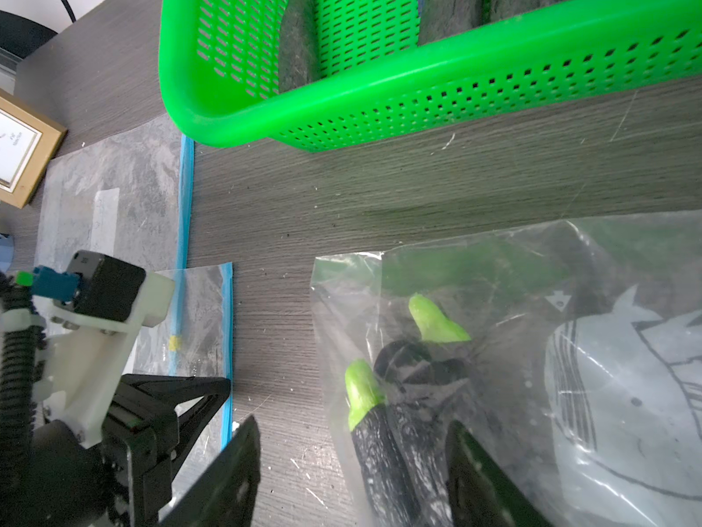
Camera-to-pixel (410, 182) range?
20.6 cm
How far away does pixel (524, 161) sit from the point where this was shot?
17.5 cm
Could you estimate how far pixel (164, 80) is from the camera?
18.2 cm
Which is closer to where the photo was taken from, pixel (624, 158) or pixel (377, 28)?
Pixel (624, 158)
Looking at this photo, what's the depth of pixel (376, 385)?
14.0 cm
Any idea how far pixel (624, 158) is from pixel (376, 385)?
17.1 cm
